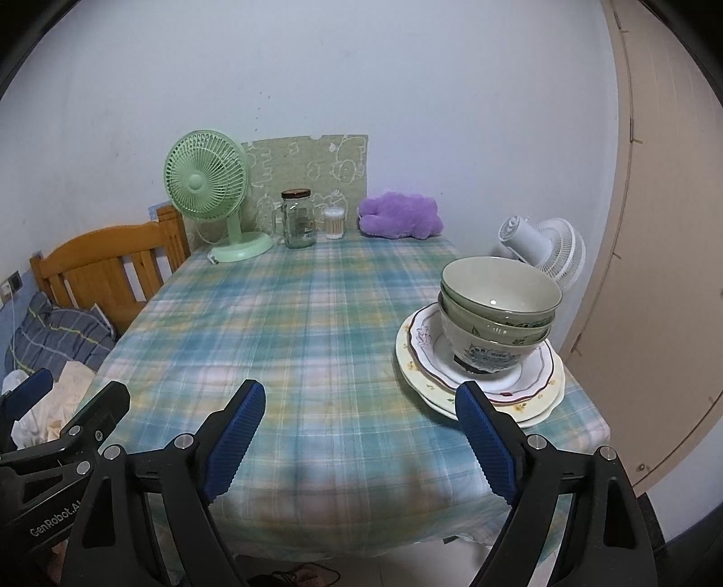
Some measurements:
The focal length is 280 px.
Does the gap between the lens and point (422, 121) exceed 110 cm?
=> no
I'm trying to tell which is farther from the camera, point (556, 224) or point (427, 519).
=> point (556, 224)
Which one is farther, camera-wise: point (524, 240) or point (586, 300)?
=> point (586, 300)
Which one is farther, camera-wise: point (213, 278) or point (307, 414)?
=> point (213, 278)
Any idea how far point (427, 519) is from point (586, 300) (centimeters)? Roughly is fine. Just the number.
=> 130
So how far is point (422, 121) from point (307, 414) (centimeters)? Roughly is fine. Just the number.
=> 76
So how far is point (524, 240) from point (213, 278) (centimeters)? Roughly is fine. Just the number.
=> 79
